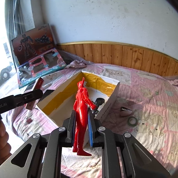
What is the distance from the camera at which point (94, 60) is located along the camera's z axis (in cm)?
79.2

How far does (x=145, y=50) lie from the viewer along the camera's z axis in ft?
1.716

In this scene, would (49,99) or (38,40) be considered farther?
(38,40)

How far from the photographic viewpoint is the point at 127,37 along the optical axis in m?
0.537

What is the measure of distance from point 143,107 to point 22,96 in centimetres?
49.3

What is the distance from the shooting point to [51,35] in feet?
2.337

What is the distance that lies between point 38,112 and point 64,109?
0.162m

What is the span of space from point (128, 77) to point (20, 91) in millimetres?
865

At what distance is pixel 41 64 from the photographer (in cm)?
69.1

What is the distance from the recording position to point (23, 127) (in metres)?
0.312

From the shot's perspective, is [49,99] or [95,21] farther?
[95,21]

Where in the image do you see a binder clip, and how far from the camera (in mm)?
(29, 120), 349 mm

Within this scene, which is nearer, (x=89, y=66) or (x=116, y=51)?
(x=116, y=51)

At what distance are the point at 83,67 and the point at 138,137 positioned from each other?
0.690m

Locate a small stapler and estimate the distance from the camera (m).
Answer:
(126, 111), 0.353 m

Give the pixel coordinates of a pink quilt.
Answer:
(157, 106)

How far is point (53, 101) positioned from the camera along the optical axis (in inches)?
14.31

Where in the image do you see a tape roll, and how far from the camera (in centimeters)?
[132, 121], 32.8 centimeters

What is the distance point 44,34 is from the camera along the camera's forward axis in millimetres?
661

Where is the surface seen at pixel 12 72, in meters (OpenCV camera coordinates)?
(-3.939, -0.889, 2.954)

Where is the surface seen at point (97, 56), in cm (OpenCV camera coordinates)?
(8.8, -30.8, 74.8)
